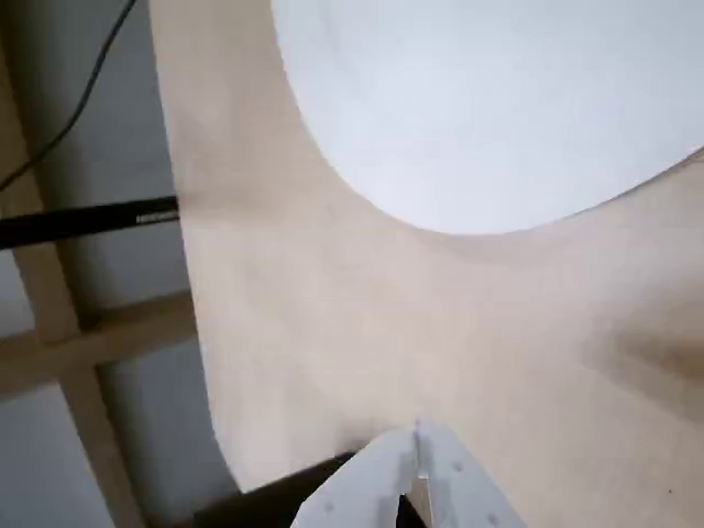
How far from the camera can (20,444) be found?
0.72m

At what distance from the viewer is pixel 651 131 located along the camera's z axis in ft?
0.24

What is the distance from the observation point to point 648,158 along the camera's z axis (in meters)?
0.07

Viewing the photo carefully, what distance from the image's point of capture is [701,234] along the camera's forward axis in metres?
0.08

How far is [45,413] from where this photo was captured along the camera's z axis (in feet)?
2.37

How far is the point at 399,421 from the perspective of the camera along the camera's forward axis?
16.1cm
